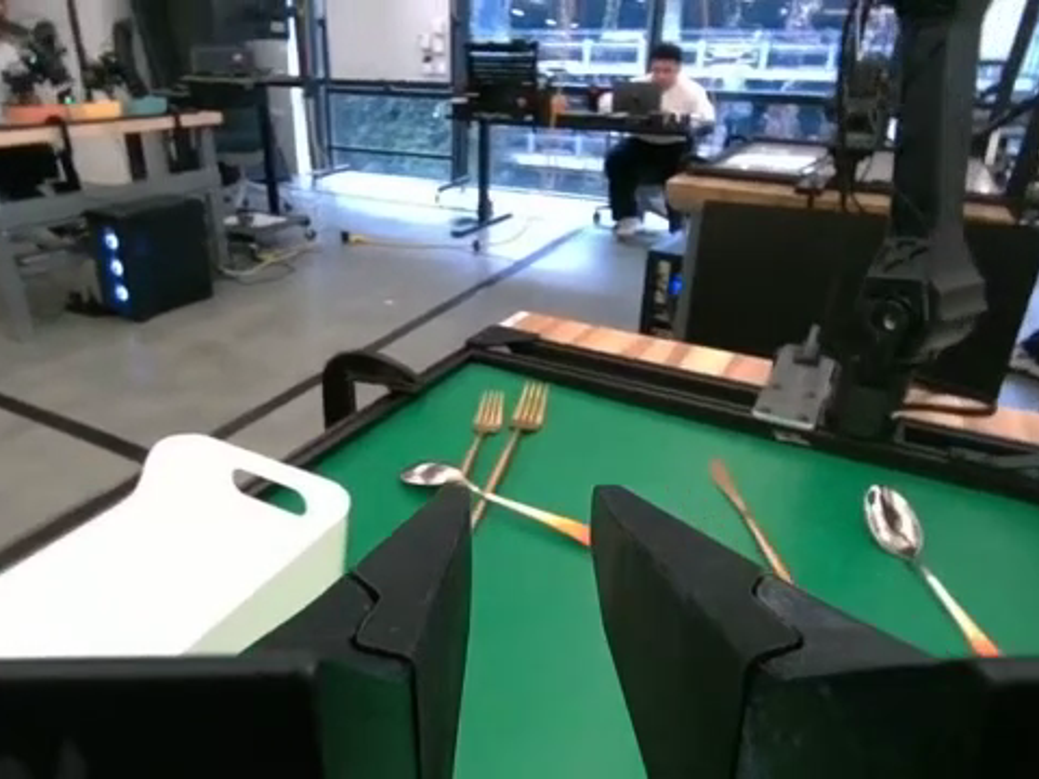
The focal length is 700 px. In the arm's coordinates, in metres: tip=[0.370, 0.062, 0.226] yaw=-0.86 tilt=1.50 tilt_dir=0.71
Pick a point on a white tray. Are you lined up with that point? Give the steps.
White tray: at (193, 565)
Where the gripper would land if lowered vertically: below the picture
Error right in the picture: about -0.172 m
Error up in the picture: about 0.255 m
Picture right, in the arm's axes = (cos(yaw), sin(yaw)) = (cos(-0.86), sin(-0.86)) = (0.652, -0.758)
Picture up, in the arm's axes = (-sin(yaw), cos(yaw)) = (0.758, 0.652)
Move = error right * picture right + error up * picture up = -0.172 * (0.652, -0.758) + 0.255 * (0.758, 0.652) = (0.081, 0.297) m
Goal = tip + move = (0.370, 0.062) + (0.081, 0.297) = (0.451, 0.359) m
Length of the move = sqrt(0.081^2 + 0.297^2) = 0.308 m
Lined up (within 0.02 m)? 0.308 >= 0.02, so no
